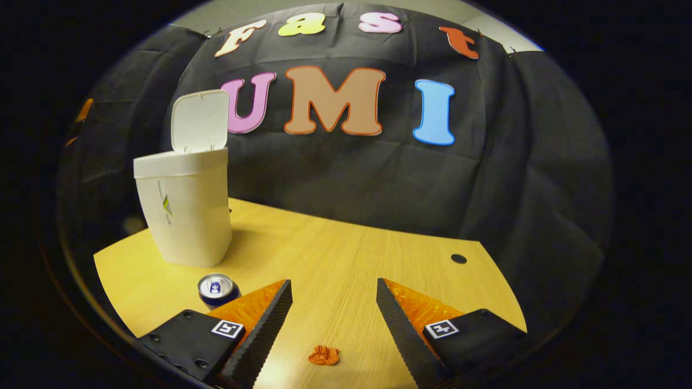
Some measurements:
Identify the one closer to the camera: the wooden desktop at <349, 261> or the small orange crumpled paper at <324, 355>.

The small orange crumpled paper

